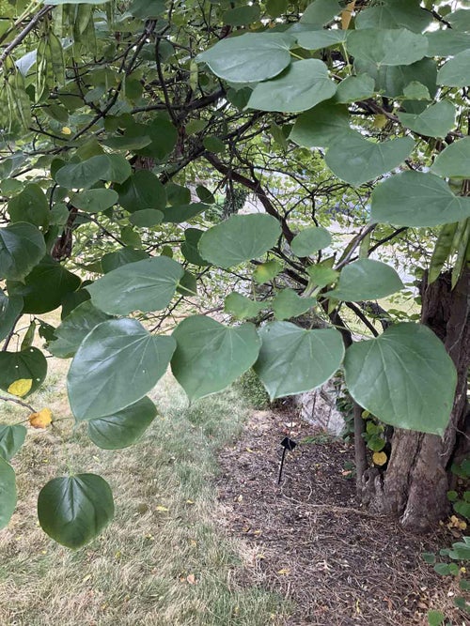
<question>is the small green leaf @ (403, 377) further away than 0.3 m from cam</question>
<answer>Yep.</answer>
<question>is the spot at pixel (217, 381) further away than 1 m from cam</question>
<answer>Nope.</answer>
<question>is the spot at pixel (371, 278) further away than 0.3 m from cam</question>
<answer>Yep.</answer>
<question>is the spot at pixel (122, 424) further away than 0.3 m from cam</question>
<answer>Yep.</answer>
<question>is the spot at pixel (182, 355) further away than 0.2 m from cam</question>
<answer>Yep.</answer>
